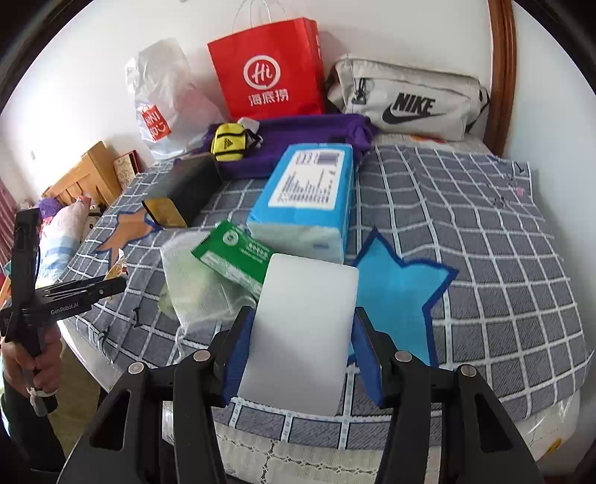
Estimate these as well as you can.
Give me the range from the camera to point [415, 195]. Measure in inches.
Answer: 10.8 inches from the camera.
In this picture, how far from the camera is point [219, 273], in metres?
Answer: Roughly 0.210 metres from the viewpoint.
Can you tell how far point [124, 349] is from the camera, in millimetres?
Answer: It's 193 millimetres away.
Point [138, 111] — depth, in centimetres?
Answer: 39.4 centimetres, roughly.
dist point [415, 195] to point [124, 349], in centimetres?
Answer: They're about 41.7 centimetres apart.
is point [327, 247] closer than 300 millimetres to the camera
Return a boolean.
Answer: true
